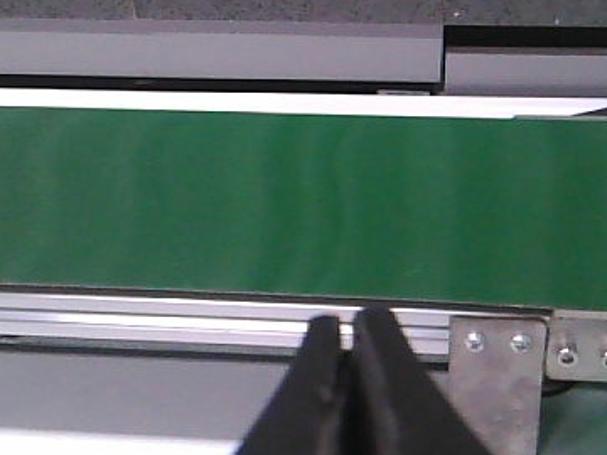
In camera coordinates, point (150, 398) has a depth of 370 mm.
As for point (467, 9) and point (580, 219), the farther away is point (467, 9).
From the look of it, point (439, 255) is 324 mm from the camera.
The distance from the camera to point (0, 91) is 643 mm.
From the viewpoint of this photo, point (213, 182) is 378 mm away.
